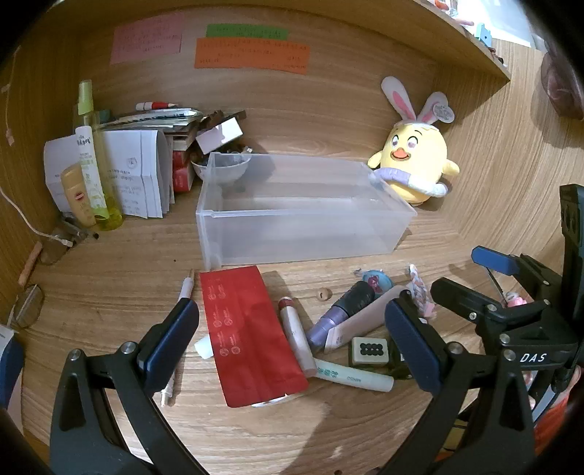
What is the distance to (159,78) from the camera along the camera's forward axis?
10.94 inches

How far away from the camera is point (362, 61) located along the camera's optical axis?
1.106ft

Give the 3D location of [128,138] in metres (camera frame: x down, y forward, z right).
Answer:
(-0.124, 0.209, -0.208)

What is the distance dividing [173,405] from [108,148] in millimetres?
306

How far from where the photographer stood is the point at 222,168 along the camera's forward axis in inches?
12.67

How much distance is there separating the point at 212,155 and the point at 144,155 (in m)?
0.10

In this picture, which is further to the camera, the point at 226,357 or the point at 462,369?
the point at 226,357

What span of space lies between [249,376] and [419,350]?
104mm

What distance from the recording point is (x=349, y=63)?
338mm

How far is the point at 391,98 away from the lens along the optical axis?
0.38 metres

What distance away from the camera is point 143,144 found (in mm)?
219

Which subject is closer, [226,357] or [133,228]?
[226,357]

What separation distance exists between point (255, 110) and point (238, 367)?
0.41 meters

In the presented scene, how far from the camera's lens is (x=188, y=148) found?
31.0 cm

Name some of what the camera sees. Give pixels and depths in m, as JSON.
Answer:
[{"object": "pen", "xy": [187, 287], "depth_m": 0.203}, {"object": "purple-capped tube", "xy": [339, 314], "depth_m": 0.189}, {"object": "mahjong tile", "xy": [369, 351], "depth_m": 0.168}, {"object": "red pouch", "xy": [248, 336], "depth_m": 0.147}, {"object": "pale green stick", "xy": [354, 378], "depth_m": 0.150}, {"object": "pink lip tube", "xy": [298, 336], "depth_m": 0.165}]

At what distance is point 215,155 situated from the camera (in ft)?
0.99

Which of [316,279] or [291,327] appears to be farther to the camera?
[316,279]

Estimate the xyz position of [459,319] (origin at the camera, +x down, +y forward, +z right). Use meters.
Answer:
(0.108, 0.216, 0.219)
